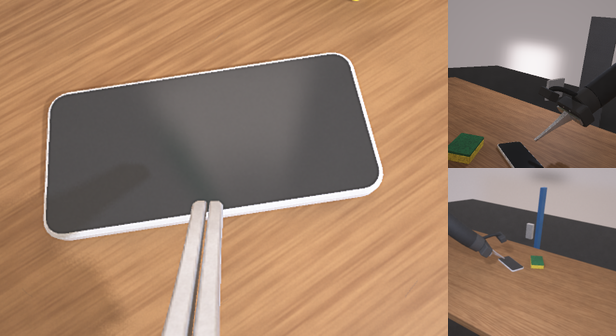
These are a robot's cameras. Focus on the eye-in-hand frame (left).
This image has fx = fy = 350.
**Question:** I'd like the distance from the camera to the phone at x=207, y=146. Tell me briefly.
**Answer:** Approximately 160 millimeters.

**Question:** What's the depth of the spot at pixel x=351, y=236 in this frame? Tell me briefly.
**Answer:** 149 millimeters, roughly.

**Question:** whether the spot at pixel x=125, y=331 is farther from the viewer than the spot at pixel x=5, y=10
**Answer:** no

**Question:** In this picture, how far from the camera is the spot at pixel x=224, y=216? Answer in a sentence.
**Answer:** The spot at pixel x=224, y=216 sits about 153 millimeters away.

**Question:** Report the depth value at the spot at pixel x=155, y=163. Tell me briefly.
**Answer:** Roughly 160 millimeters from the viewpoint.

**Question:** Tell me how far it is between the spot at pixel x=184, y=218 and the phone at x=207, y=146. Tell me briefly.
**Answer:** Estimated: 34 millimeters.

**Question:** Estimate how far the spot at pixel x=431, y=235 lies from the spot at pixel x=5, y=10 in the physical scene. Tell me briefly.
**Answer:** Close to 254 millimeters.

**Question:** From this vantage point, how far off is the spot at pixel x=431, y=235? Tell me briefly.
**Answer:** About 145 millimeters.

